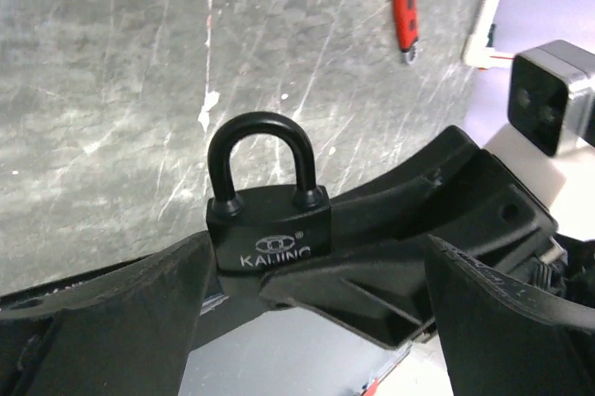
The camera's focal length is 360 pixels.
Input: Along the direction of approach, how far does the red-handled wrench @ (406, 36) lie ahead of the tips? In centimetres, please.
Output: Roughly 36 centimetres
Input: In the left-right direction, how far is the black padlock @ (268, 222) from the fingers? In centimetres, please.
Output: Left: 2 centimetres
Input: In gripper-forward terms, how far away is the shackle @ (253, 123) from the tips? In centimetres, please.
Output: Roughly 2 centimetres
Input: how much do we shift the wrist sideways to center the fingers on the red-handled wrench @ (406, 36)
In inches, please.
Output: Right: 4 inches
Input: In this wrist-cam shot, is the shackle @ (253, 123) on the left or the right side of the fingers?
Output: Left
